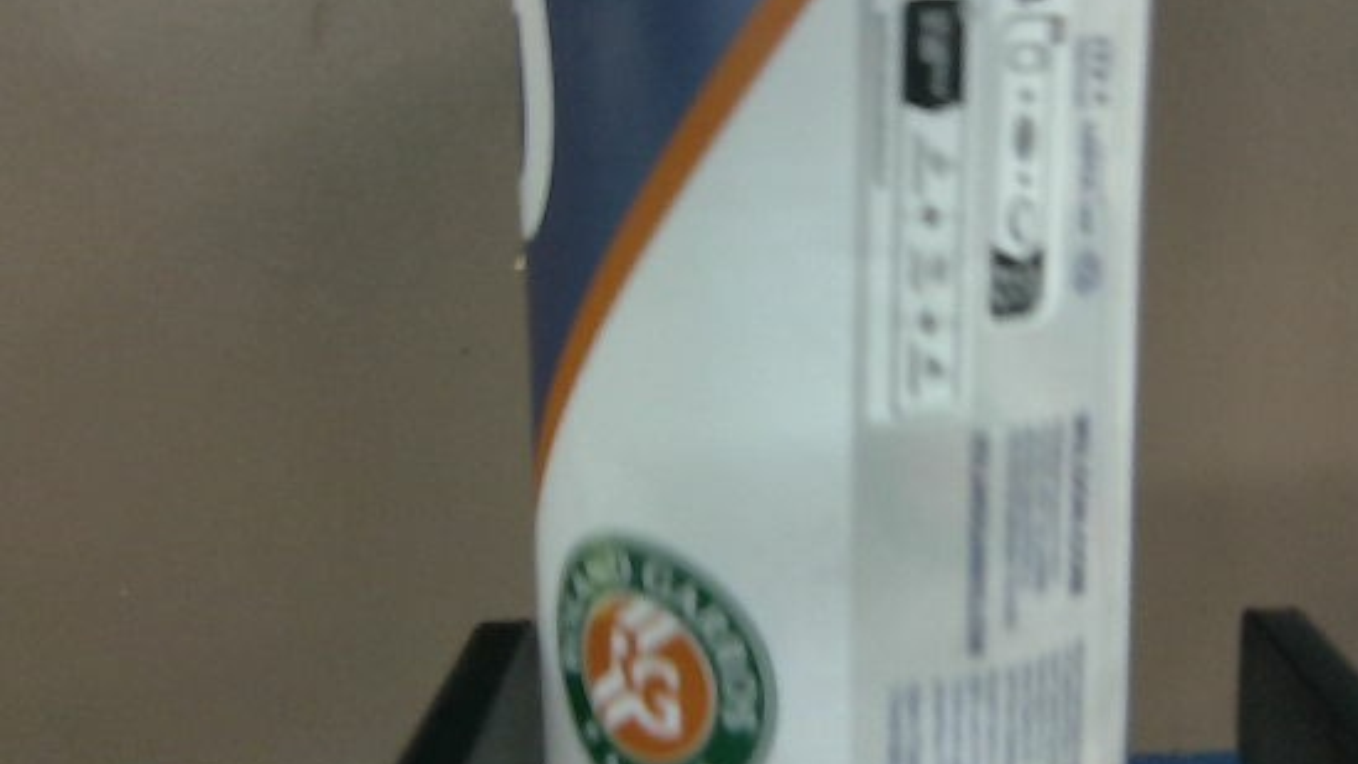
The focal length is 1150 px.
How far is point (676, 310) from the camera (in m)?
0.109
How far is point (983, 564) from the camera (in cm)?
11.0
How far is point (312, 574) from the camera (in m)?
0.186
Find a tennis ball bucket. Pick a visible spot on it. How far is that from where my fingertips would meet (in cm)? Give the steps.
Where the fingertips would meet: at (882, 642), depth ≈ 16.0 cm
Tennis ball bucket: at (842, 250), depth ≈ 10.5 cm
Forward = object depth - fingertip depth = 10.5 - 16.0 = -5.5 cm
Right of the fingertips ≈ -0.8 cm
Down from the fingertips ≈ -5.6 cm
Distance = √(forward² + right² + down²) = √((-5.5)² + (-0.8)² + (-5.6)²) = 7.9 cm
